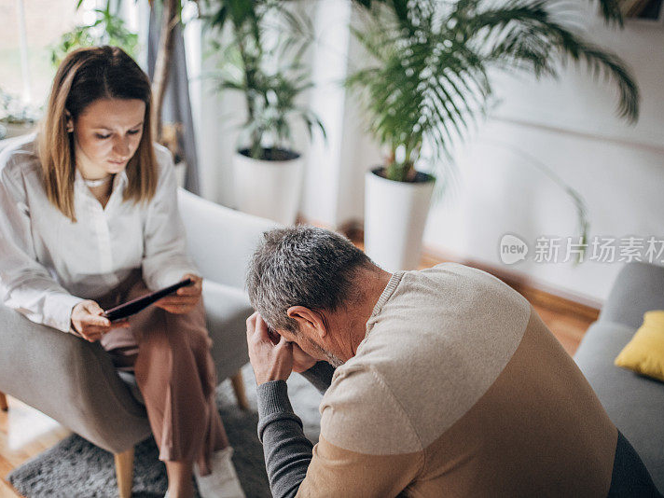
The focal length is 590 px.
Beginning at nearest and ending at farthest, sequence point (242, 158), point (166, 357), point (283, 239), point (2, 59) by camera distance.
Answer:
point (283, 239) → point (166, 357) → point (2, 59) → point (242, 158)

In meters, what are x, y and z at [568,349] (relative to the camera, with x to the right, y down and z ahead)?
(0.97, 0.41, 2.42)

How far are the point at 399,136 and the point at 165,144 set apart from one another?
98 centimetres

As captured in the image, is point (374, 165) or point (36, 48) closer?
point (36, 48)

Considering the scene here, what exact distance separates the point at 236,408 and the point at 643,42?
2019mm

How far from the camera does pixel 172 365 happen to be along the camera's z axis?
1374 mm

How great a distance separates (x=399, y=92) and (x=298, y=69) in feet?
2.72

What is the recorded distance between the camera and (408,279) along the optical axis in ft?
3.07

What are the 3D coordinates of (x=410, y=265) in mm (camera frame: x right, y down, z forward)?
(353, 73, 2641)

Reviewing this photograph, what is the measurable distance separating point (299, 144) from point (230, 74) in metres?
0.57

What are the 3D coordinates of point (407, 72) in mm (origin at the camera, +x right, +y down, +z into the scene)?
(289, -679, 2265)

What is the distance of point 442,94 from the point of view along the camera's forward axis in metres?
2.61

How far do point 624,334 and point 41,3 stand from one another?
7.83ft

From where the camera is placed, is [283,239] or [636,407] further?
[636,407]

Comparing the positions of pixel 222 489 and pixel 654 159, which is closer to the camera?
pixel 222 489

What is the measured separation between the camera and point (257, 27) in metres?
2.33

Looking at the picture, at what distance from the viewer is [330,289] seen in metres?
0.93

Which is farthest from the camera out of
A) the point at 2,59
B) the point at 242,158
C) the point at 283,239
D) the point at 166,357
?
the point at 242,158

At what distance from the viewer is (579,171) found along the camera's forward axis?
2.53 m

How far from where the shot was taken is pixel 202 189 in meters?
3.12

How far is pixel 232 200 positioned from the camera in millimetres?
3285

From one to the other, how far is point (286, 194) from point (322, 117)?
55 centimetres

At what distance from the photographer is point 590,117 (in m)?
2.43
